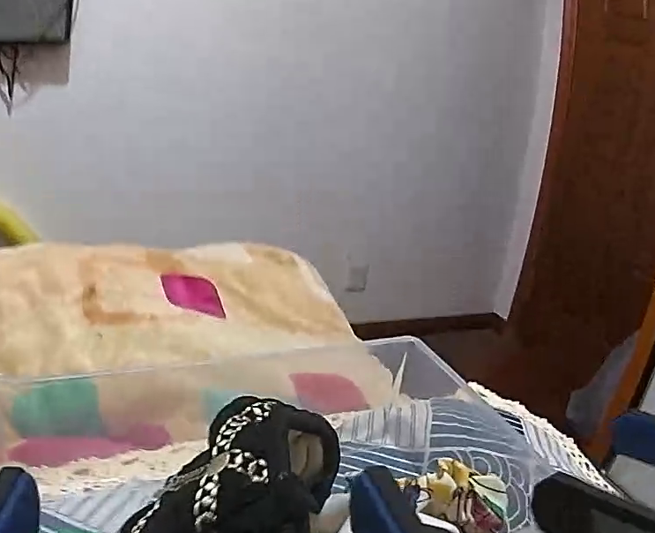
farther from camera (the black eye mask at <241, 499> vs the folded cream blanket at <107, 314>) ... folded cream blanket
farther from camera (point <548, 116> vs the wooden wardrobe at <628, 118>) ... point <548, 116>
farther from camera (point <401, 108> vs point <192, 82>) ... point <401, 108>
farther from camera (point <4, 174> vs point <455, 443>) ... point <4, 174>
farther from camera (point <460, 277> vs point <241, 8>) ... point <460, 277>
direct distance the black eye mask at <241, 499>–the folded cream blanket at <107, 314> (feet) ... 1.8
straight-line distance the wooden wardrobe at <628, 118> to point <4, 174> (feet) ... 7.2
